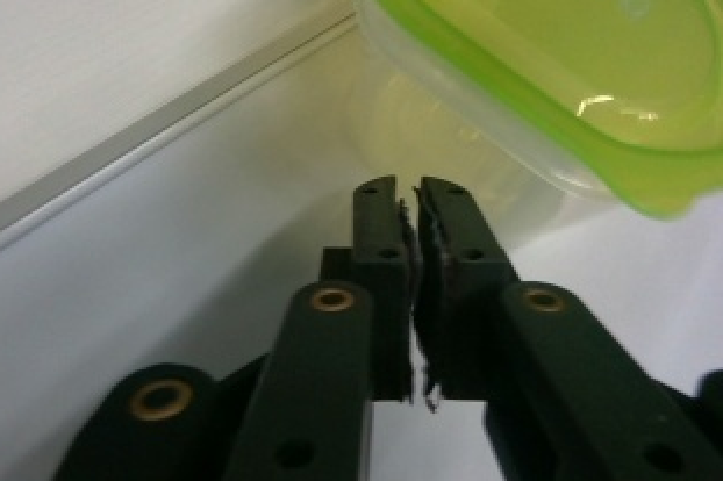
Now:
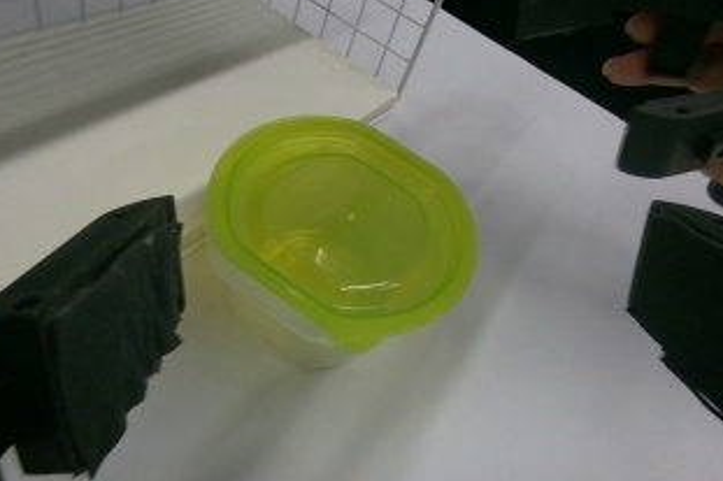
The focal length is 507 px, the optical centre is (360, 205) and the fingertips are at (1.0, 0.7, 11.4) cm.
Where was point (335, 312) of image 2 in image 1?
[608, 140]
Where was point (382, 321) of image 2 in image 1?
[691, 164]
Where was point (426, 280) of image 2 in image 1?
[709, 108]
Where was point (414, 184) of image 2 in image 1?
out of view
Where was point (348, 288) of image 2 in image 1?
[590, 105]
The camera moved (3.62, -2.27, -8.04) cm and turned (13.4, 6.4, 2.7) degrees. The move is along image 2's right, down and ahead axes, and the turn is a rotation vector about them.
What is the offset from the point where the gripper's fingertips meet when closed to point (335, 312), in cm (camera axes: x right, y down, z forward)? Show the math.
Match in image 1: (608, 140)
Lens distortion: small
Corrected for the turn = (608, 140) rotated by (-13.4, -6.4, -2.7) degrees = (540, 250)
Shift in x = 540 - 335 = 205 px
Pixels from centre = 540 - 360 = 180 px
Depth = (focal length * move right - pixels from centre * move ahead) / shift = (507 * 3.62 - 180 * (-8.04)) / 205 = (1835.34 - (-1447.2)) / 205 = 3282.54 / 205 = 16.0 cm
Right of the camera = (x - centre x) * depth / focal length = (335 - 360) * 16.0 / 507 = -0.8 cm
Down from the camera = (y - centre y) * depth / focal length = (312 - 205) * 16.0 / 507 = 3.4 cm
Offset = (right, down, depth) - fingertips = (-0.8, 3.4, 16.0) - (1.0, 0.7, 11.4) = (-1.8, 2.7, 4.6) cm
Would closing now pinch that exact spot? no
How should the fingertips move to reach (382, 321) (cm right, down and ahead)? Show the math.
Match in image 1: (691, 164)
Lens distortion: small
Corrected for the turn = (691, 164) rotated by (-13.4, -6.4, -2.7) degrees = (617, 269)
Shift in x = 617 - 382 = 235 px
Pixels from centre = 617 - 360 = 257 px
Depth = (focal length * move right - pixels from centre * move ahead) / shift = (507 * 3.62 - 257 * (-8.04)) / 235 = (1835.34 - (-2066.28)) / 235 = 3901.62 / 235 = 16.6 cm
Right of the camera = (x - centre x) * depth / focal length = (382 - 360) * 16.6 / 507 = 0.7 cm
Down from the camera = (y - centre y) * depth / focal length = (321 - 205) * 16.6 / 507 = 3.8 cm
Offset = (right, down, depth) - fingertips = (0.7, 3.8, 16.6) - (1.0, 0.7, 11.4) = (-0.3, 3.1, 5.2) cm
Would closing now pinch that exact spot? no
